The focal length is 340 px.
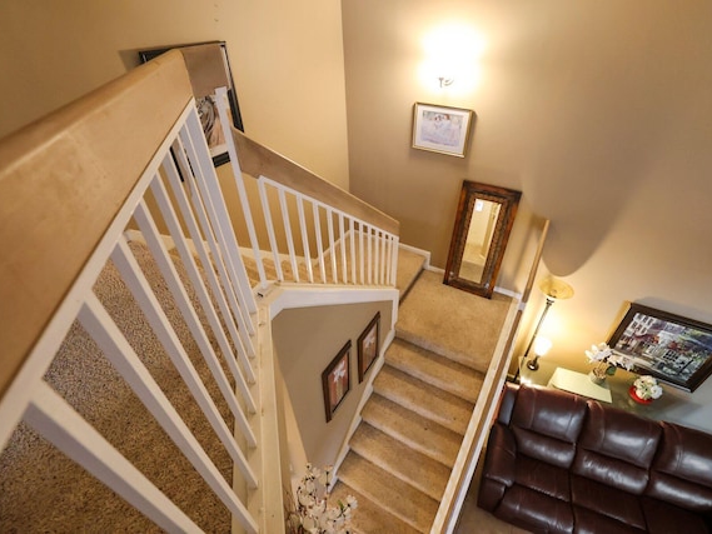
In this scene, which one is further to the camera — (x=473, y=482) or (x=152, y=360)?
(x=473, y=482)

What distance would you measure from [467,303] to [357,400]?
1.50m

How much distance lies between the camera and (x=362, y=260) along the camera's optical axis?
2.20 metres

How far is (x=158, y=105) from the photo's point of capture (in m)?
0.52

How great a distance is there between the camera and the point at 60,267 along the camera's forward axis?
11.1 inches

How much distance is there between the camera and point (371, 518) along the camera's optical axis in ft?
9.19

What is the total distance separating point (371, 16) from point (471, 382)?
3292mm

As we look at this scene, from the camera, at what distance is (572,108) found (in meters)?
2.50

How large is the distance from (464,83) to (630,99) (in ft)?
3.76

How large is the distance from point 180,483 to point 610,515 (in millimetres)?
3467

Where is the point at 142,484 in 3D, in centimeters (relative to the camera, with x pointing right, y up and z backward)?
(-25, -26, -41)

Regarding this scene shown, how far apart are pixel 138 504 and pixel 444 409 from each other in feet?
9.87

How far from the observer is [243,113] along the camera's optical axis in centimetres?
225

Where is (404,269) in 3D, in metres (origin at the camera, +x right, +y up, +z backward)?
(0.54, -0.03, -3.73)

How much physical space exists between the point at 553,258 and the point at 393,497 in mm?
2550

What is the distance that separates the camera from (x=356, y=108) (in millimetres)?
3411

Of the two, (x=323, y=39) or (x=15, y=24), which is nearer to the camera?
(x=15, y=24)

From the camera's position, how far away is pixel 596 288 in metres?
3.10

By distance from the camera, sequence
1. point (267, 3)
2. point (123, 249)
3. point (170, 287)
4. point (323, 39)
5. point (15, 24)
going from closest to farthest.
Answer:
point (123, 249)
point (170, 287)
point (15, 24)
point (267, 3)
point (323, 39)

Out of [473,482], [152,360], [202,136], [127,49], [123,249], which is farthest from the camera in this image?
[473,482]

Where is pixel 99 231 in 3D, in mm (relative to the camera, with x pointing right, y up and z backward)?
(-250, 34, -340)

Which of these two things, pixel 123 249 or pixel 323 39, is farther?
pixel 323 39

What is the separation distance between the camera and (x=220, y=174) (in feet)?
7.05
